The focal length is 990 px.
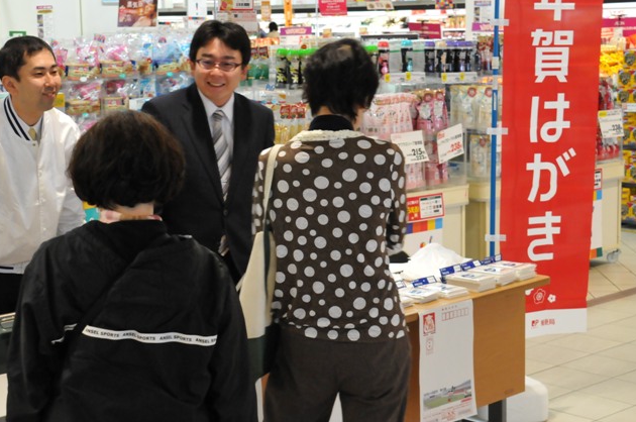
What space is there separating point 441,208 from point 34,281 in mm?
4383

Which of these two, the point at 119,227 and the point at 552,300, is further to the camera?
the point at 552,300

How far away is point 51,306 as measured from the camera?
2005 mm

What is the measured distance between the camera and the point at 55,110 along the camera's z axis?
152 inches

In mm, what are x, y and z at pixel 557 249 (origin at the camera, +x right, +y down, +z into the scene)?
(1163, 188, 4842)

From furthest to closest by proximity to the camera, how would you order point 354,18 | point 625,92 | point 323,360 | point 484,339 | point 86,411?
1. point 354,18
2. point 625,92
3. point 484,339
4. point 323,360
5. point 86,411

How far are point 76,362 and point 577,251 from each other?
3395 mm

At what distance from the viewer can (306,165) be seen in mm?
2749

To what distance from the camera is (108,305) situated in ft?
6.53

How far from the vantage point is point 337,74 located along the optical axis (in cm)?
275

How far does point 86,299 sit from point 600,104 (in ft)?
22.3

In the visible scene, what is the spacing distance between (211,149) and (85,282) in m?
1.38

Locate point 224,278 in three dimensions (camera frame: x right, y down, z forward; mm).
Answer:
(-202, 145, 2136)

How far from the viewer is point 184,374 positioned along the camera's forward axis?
2.06 meters

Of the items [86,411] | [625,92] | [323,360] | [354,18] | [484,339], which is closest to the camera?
[86,411]

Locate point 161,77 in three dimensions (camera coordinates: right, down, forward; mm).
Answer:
(-1003, -855, 6262)

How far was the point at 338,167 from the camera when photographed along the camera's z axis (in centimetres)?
274

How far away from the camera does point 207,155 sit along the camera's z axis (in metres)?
3.32

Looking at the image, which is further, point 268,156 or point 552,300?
point 552,300

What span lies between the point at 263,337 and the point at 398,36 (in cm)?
1188

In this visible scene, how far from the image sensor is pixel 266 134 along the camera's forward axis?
3.53 m

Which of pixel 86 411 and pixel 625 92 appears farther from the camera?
pixel 625 92

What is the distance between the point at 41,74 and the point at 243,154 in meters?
0.87
